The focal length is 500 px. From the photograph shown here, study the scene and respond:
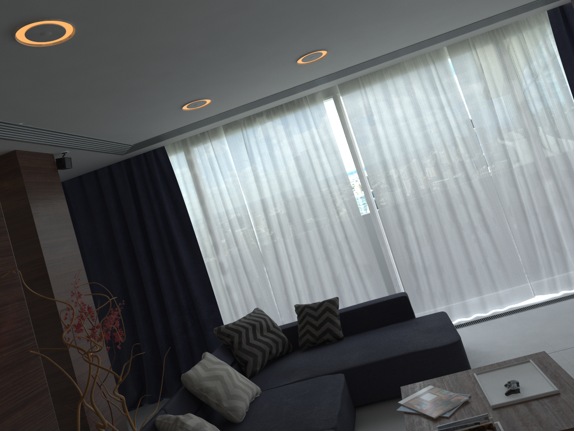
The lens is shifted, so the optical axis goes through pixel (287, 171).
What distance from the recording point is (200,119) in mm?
4628

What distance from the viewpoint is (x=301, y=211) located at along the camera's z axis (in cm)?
509

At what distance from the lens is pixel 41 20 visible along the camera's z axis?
2096 mm

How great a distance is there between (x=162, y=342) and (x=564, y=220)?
13.6 feet

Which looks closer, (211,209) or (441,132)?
(441,132)

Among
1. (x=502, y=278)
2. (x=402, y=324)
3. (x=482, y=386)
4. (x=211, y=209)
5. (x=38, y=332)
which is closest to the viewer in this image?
(x=482, y=386)

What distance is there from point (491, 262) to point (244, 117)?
285 centimetres

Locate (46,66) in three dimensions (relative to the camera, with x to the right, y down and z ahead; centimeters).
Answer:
(-124, -54, 255)

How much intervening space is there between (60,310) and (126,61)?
2039 millimetres

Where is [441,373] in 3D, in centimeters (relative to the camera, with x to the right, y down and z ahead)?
(106, 138, 339)

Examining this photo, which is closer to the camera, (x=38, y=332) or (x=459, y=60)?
(x=38, y=332)

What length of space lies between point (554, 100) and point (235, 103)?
3.00 metres

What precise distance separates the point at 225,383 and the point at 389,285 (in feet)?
7.66

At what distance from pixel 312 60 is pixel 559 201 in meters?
2.72

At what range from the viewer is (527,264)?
15.3 feet

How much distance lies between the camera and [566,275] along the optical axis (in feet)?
15.0

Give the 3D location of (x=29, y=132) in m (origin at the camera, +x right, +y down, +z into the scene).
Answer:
(-1.81, -0.27, 3.47)

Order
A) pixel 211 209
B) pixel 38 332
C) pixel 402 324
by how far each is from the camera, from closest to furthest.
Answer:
1. pixel 38 332
2. pixel 402 324
3. pixel 211 209

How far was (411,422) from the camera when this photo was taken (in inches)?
92.5

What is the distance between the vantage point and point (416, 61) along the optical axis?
4.89 meters

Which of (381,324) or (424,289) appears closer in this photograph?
(381,324)

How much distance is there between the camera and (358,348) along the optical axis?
3.77 m

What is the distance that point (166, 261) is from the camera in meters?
5.26
